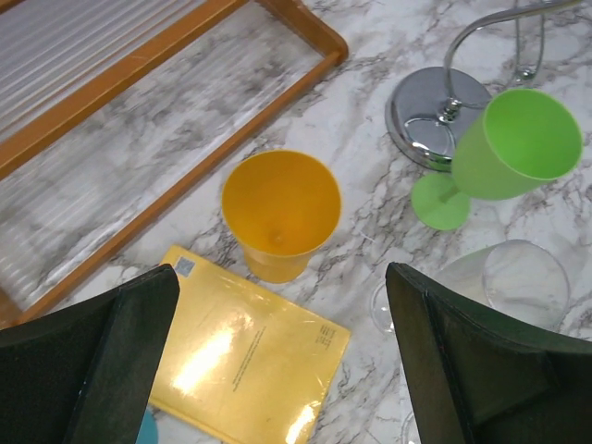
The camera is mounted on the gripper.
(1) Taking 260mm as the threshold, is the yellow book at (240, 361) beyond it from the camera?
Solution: yes
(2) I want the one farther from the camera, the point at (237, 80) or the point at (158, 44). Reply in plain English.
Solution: Farther: the point at (237, 80)
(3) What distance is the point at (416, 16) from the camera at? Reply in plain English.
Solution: Approximately 526mm.
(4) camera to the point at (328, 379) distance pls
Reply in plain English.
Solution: Approximately 368mm.
